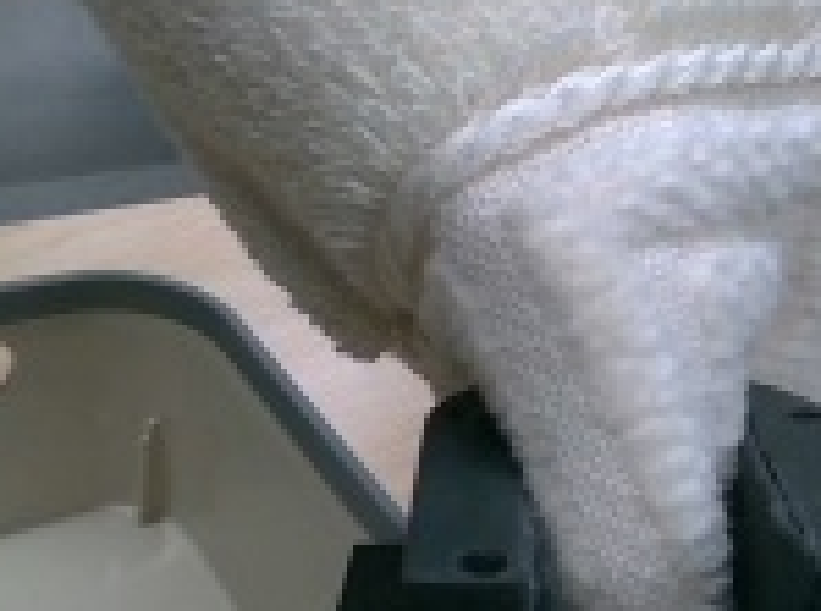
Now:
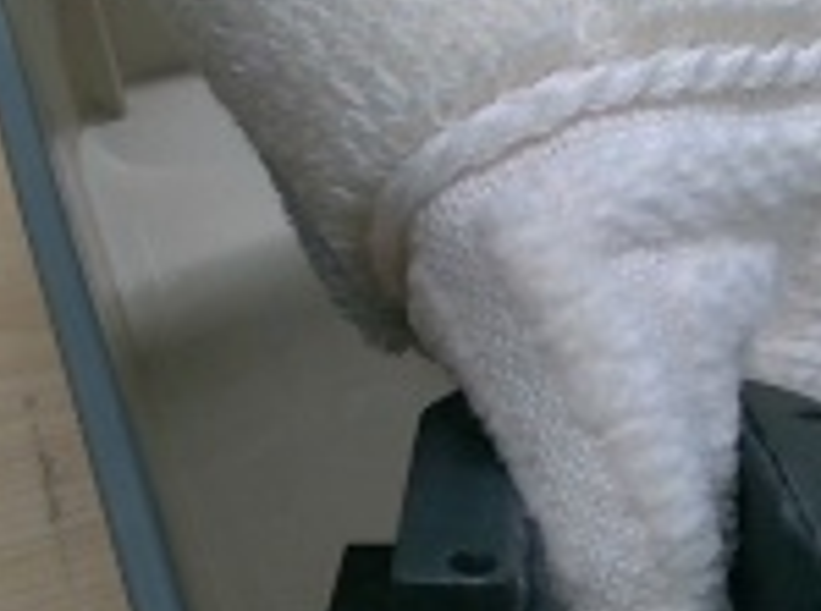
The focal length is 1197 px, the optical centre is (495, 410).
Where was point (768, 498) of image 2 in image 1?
on the gripper
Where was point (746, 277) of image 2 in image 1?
moved
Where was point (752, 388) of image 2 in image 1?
moved
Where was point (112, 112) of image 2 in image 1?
out of view
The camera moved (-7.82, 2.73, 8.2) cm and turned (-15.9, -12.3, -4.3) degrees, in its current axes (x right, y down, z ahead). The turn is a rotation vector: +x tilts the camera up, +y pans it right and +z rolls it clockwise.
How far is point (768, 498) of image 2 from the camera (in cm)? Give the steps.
Match in image 1: it moves with the camera, so can't triangulate
Depth ≈ 8.6 cm
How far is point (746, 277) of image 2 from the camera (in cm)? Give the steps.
Match in image 1: it moved, so can't triangulate
Depth ≈ 9.8 cm
